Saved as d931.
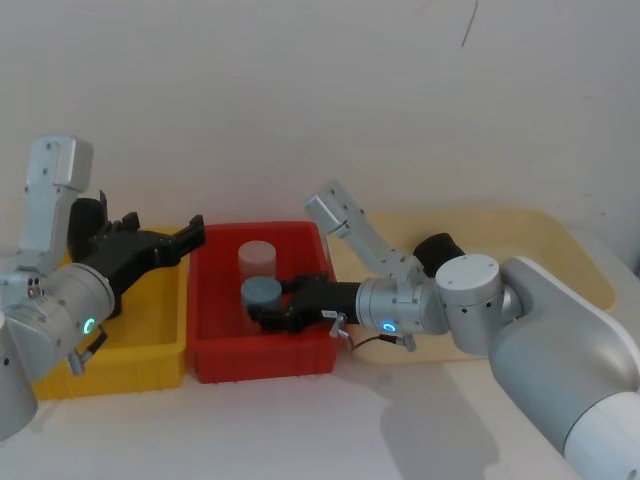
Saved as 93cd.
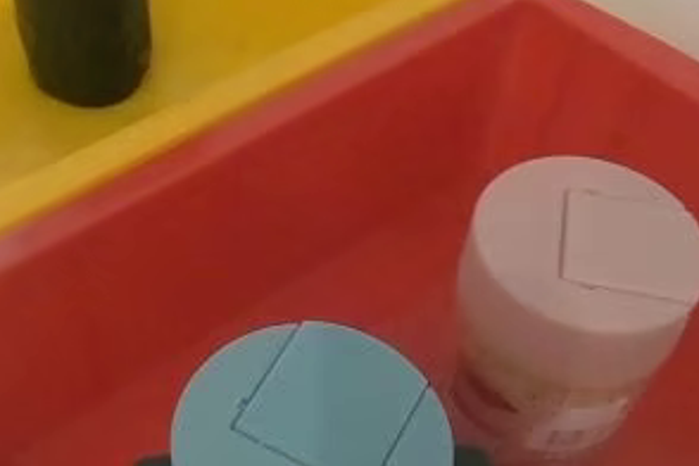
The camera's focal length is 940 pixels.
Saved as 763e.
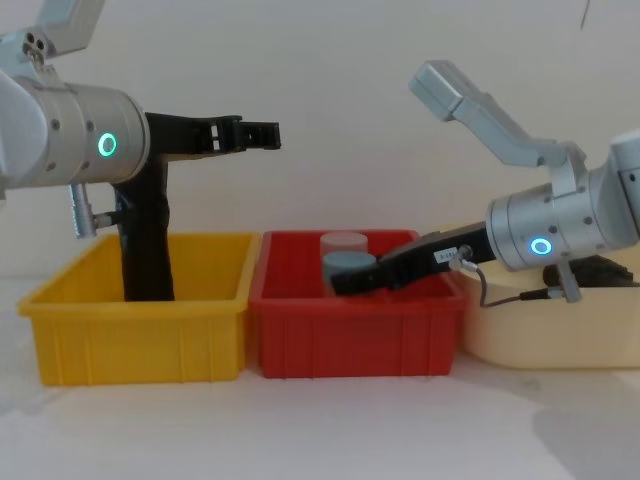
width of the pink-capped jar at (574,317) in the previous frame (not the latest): 1.7 inches
